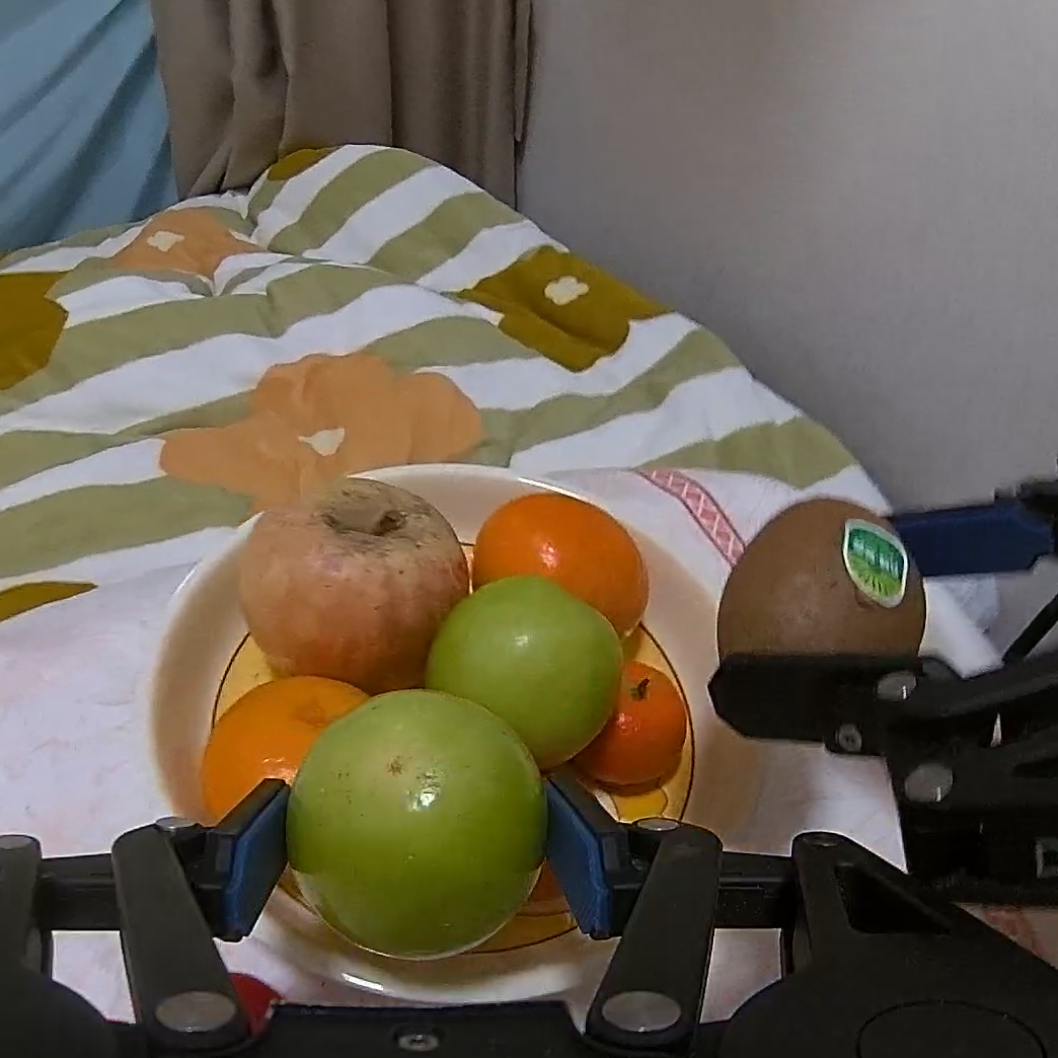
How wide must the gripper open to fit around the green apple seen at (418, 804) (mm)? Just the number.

50

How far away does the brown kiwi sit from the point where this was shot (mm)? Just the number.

142

